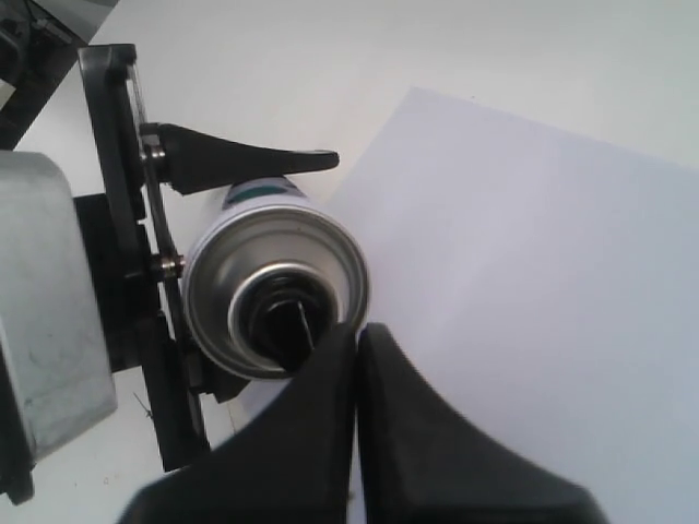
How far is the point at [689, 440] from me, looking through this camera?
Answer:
Around 17.0 cm
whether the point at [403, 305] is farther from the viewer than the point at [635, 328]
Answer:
Yes
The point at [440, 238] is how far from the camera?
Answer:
Around 25.8 cm
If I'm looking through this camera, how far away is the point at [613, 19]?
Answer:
Around 25.6 cm
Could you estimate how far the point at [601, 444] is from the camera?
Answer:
Around 18.4 cm
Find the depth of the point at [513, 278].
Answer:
Around 22.8 cm
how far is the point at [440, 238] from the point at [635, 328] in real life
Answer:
Around 9.3 cm
